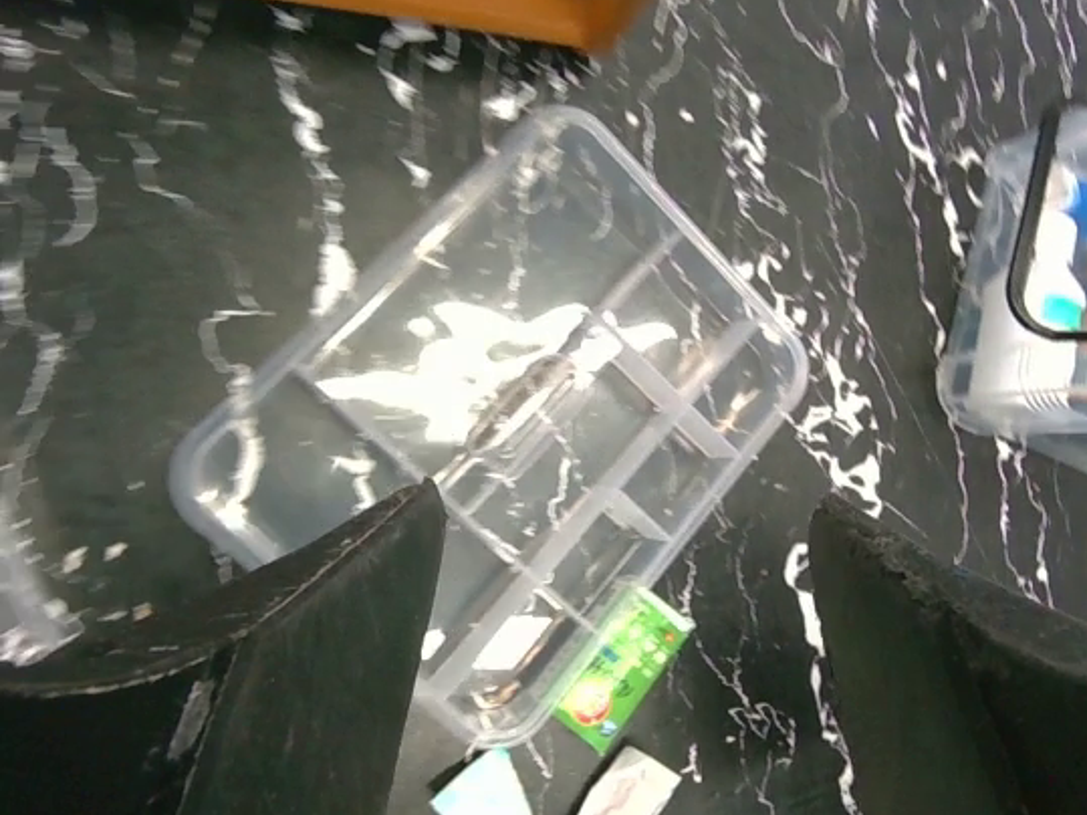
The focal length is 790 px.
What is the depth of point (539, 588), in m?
0.313
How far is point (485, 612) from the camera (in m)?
0.305
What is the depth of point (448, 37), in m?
0.316
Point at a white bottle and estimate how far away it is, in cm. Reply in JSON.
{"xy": [1023, 372], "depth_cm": 35.3}
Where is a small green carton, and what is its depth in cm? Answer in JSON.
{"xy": [648, 630], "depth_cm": 30.8}
